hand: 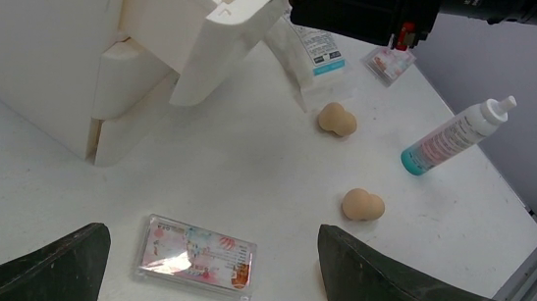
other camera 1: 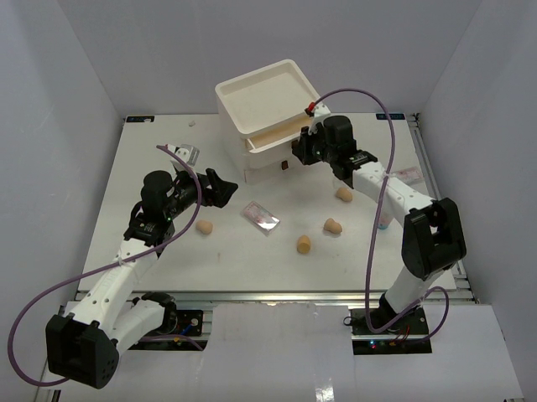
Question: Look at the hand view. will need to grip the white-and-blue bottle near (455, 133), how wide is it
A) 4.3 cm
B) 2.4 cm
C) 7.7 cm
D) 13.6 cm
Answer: A

